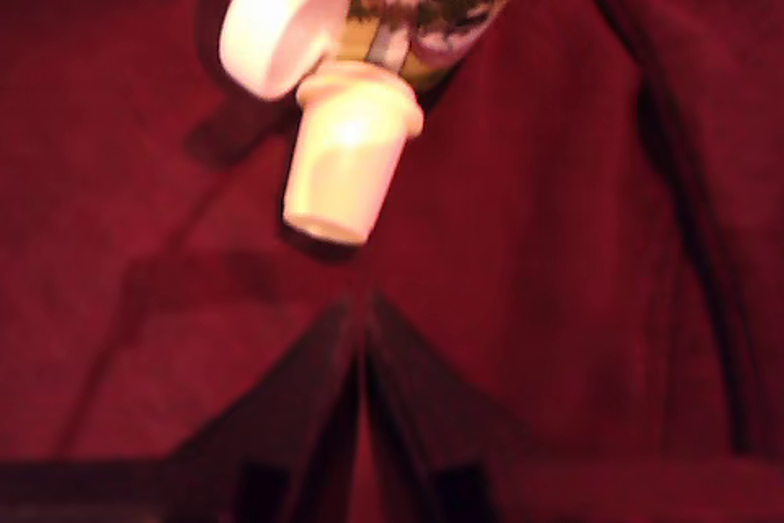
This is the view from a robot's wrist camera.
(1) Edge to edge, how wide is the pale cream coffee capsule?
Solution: roughly 2.9 cm
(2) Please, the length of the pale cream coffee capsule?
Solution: roughly 4.9 cm
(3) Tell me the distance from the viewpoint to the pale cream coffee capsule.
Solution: roughly 20.0 cm
